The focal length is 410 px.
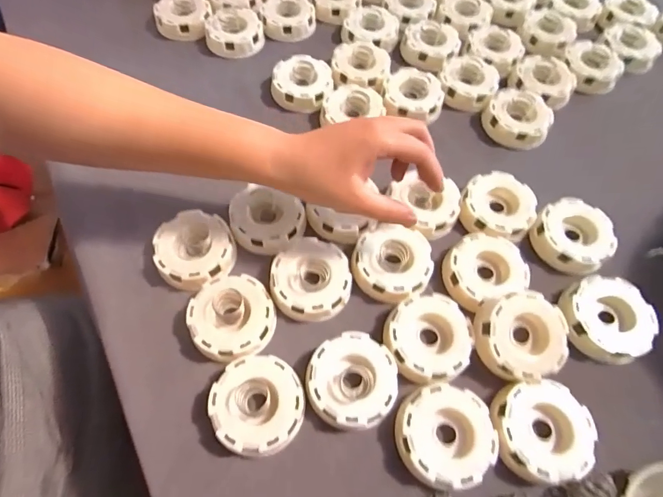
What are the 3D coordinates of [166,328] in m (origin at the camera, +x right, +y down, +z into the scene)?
(-0.133, 0.064, 0.331)

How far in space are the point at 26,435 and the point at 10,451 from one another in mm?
15

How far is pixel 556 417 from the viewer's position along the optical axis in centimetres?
29.9

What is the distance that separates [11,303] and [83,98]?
0.279 meters

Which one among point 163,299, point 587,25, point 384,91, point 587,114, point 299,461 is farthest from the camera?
point 587,114

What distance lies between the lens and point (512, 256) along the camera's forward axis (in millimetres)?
354

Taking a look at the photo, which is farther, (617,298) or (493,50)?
(493,50)

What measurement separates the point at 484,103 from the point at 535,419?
0.316 m

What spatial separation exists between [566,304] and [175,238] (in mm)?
327

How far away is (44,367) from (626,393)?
50.8 centimetres

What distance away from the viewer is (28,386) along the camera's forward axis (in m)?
0.372

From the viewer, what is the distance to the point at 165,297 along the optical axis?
0.342 m

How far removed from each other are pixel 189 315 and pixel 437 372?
0.191 meters

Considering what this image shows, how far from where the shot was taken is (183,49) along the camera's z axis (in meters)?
0.487

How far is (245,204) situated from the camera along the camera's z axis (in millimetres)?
362

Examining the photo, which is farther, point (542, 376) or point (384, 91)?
point (384, 91)

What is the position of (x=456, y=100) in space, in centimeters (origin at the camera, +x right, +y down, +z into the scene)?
(13.6, -16.1, 45.3)

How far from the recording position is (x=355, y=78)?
0.451m

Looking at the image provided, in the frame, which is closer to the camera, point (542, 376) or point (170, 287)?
point (542, 376)

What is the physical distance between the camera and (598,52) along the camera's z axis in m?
0.479

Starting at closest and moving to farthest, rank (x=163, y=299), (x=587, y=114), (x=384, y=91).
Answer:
1. (x=163, y=299)
2. (x=384, y=91)
3. (x=587, y=114)

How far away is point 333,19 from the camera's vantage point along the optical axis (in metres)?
0.516

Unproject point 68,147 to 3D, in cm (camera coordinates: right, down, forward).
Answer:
(-17.6, -6.8, 27.2)
